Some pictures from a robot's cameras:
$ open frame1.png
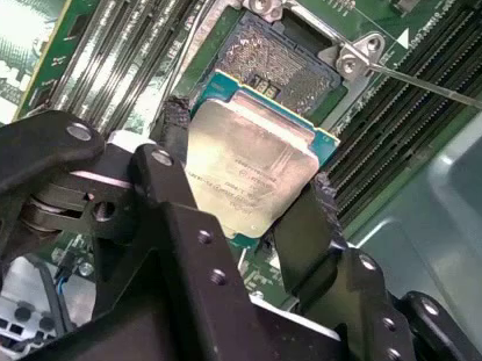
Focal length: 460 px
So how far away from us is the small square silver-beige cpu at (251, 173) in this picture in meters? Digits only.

0.148

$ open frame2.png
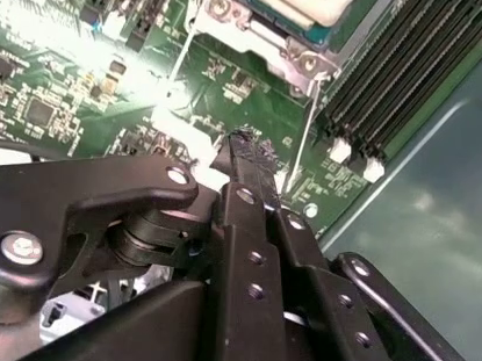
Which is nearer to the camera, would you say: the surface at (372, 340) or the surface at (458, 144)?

surface at (372, 340)

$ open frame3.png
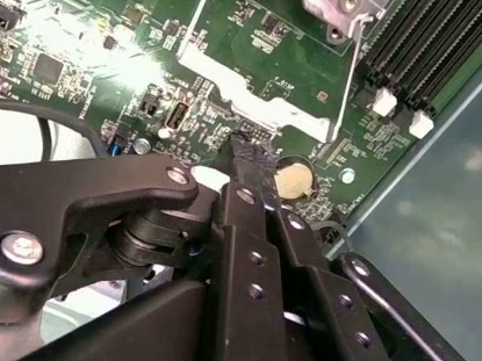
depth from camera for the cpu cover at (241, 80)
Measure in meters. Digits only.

0.205

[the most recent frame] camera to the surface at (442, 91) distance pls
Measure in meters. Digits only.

0.211

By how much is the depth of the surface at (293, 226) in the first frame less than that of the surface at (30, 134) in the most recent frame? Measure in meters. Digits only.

0.076

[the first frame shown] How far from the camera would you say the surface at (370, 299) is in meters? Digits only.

0.103

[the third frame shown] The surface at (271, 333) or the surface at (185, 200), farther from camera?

surface at (185, 200)

